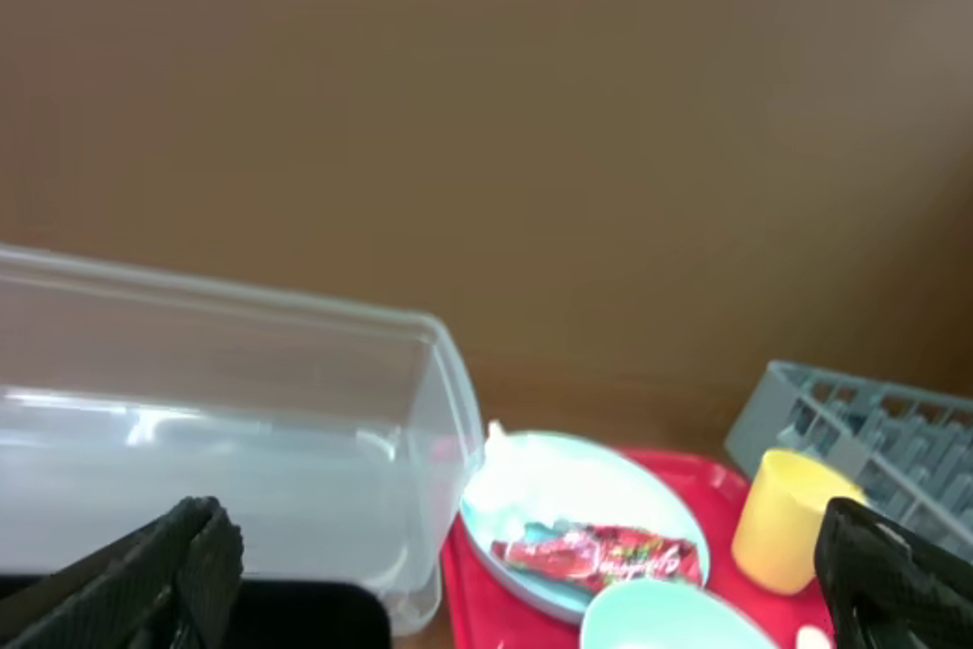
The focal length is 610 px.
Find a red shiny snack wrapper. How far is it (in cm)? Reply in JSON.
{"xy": [599, 556], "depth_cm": 38.5}
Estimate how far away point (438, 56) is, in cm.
53.7
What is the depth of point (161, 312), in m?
0.399
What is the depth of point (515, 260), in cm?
64.3
